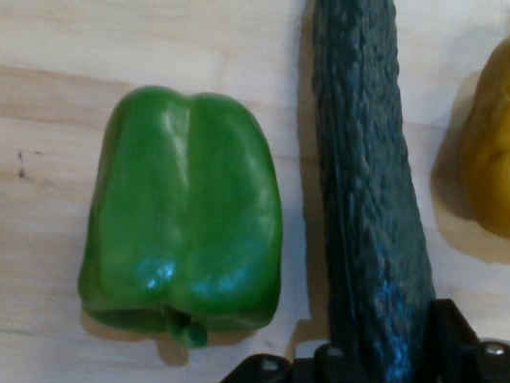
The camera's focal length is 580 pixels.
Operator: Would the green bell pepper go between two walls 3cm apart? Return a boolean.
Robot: False
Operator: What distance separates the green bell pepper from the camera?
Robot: The distance between the lens and the green bell pepper is 17.5cm.
